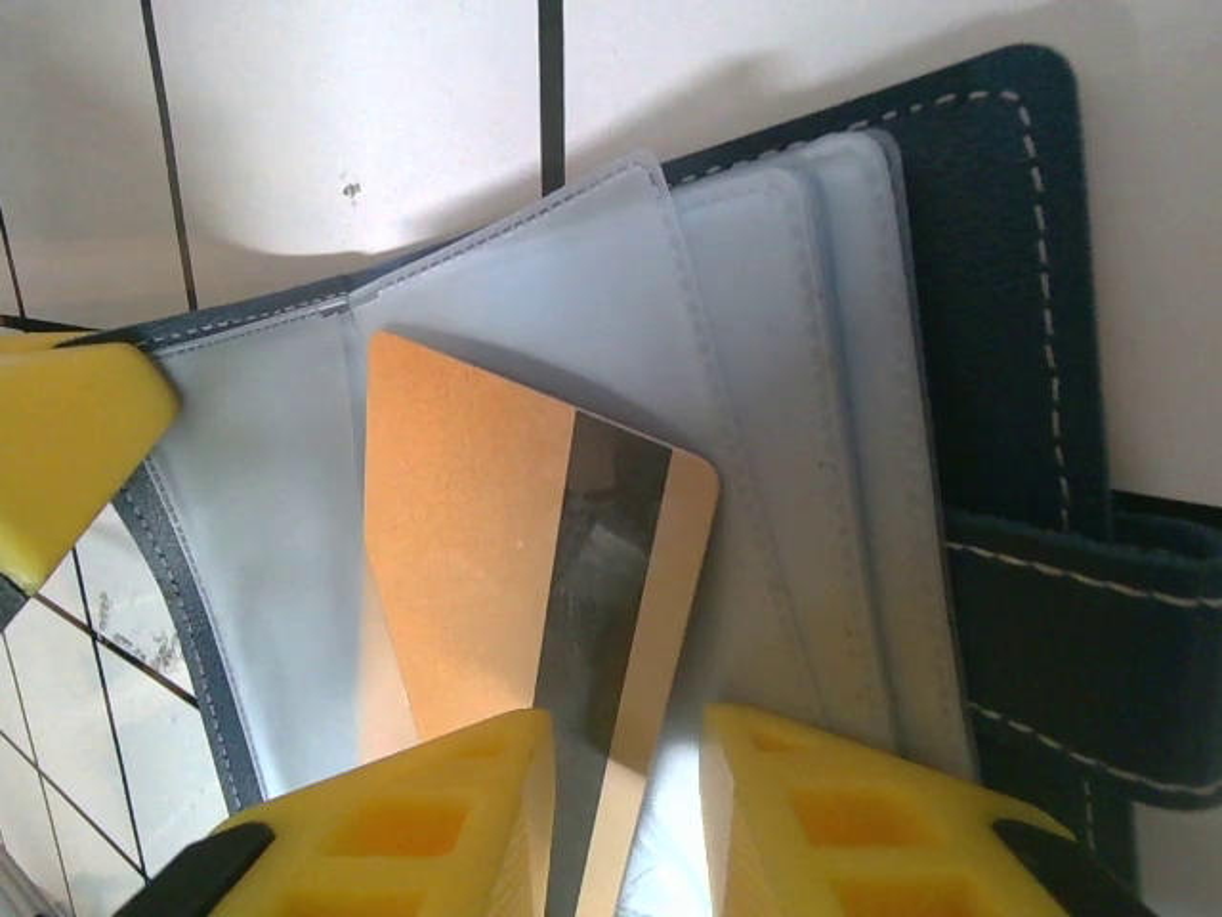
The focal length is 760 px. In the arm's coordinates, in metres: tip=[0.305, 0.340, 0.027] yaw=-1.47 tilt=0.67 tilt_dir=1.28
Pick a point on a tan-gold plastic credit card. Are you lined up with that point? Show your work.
Tan-gold plastic credit card: at (478, 516)
Going straight down, the gripper lands at: (638, 736)
Error right in the picture ≈ -0.026 m
Error up in the picture ≈ 0.026 m
Picture right, in the arm's axes = (cos(yaw), sin(yaw)) = (cos(-1.47), sin(-1.47)) = (0.101, -0.995)
Picture up, in the arm's axes = (-sin(yaw), cos(yaw)) = (0.995, 0.101)
Move = error right × picture right + error up × picture up = -0.026 × (0.101, -0.995) + 0.026 × (0.995, 0.101) = (0.023, 0.028) m
Goal = tip + move = (0.305, 0.340) + (0.023, 0.028) = (0.328, 0.368) m
Length of the move = √(0.023² + 0.028²) = 0.036 m
Lined up (within 0.02 m)? 0.036 ≥ 0.02, so no
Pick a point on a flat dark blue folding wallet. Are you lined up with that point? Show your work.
Flat dark blue folding wallet: at (991, 287)
Going straight down, the gripper lands at: (638, 736)
Error right in the picture ≈ 0.036 m
Error up in the picture ≈ 0.055 m
Picture right, in the arm's axes = (cos(yaw), sin(yaw)) = (cos(-1.47), sin(-1.47)) = (0.101, -0.995)
Picture up, in the arm's axes = (-sin(yaw), cos(yaw)) = (0.995, 0.101)
Move = error right × picture right + error up × picture up = 0.036 × (0.101, -0.995) + 0.055 × (0.995, 0.101) = (0.058, -0.030) m
Goal = tip + move = (0.305, 0.340) + (0.058, -0.030) = (0.363, 0.310) m
Length of the move = √(0.058² + (-0.030)²) = 0.065 m
Lined up (within 0.02 m)? 0.065 ≥ 0.02, so no
